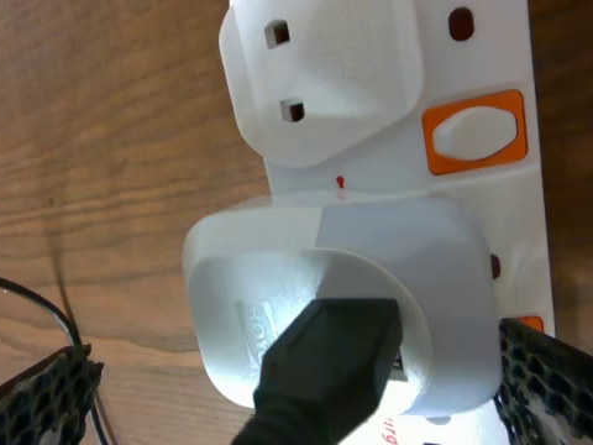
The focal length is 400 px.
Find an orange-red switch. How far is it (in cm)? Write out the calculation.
Pixel: (476, 131)
Opposite edges: (425, 142), (524, 123)
Size in the image = sqrt((524 - 425)^2 + (142 - 123)^2) = 101 px
Actual size: about 2.2 cm
Depth = focal length * actual size / size in the image = 400 * 2.2 / 101 = 8.7 cm
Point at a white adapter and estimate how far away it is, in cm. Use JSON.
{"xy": [290, 278], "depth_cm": 7.7}
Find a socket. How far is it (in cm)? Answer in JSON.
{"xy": [378, 74], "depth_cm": 8.9}
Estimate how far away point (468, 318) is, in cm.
6.9
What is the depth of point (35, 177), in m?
0.193
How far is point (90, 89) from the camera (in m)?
0.163
